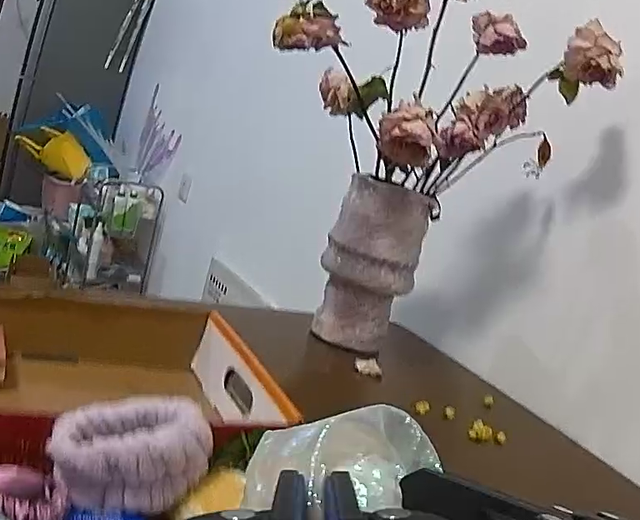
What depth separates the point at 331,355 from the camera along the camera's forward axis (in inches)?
32.64

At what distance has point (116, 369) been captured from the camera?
59.7 centimetres

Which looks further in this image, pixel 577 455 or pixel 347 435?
pixel 577 455

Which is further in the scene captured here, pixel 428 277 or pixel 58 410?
pixel 428 277

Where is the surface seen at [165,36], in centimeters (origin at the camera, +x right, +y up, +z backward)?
(-69.0, 102.6, -264.4)

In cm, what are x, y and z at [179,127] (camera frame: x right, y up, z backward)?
(-52.2, 50.3, -227.0)

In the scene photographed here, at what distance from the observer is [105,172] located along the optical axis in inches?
96.26

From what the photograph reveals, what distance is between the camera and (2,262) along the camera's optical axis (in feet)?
8.444

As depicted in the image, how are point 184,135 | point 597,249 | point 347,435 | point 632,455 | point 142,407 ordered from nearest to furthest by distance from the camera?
point 347,435 → point 142,407 → point 632,455 → point 597,249 → point 184,135

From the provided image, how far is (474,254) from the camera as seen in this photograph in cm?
99.8

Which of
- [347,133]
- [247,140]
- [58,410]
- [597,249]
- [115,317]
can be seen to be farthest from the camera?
[247,140]

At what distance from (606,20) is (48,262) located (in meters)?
2.185

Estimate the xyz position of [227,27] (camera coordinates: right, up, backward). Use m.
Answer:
(-0.318, 0.815, -2.050)

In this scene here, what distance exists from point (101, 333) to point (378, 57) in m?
0.930

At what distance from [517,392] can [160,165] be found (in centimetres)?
184.5

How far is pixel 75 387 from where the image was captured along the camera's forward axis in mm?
534

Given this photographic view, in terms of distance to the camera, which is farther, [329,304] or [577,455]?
[329,304]

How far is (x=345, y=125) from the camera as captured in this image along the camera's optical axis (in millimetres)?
1367

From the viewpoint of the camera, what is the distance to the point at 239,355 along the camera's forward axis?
22.37 inches

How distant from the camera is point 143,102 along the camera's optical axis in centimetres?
273.8

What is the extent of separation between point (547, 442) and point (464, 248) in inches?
14.90

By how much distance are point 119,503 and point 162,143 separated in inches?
87.22

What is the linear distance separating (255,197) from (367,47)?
1.768 feet
